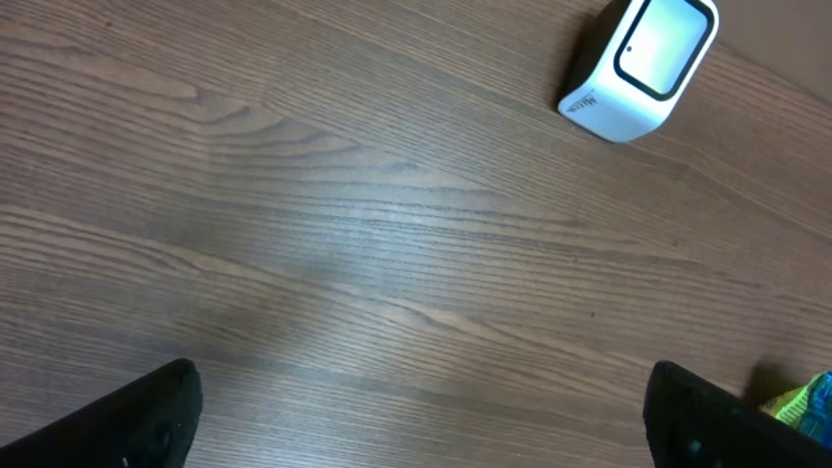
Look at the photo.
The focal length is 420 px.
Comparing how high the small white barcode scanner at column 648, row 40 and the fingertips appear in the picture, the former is higher.
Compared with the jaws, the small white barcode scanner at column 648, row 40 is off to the right.
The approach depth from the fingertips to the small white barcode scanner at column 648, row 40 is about 13 inches.
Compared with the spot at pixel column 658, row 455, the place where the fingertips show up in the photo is higher.
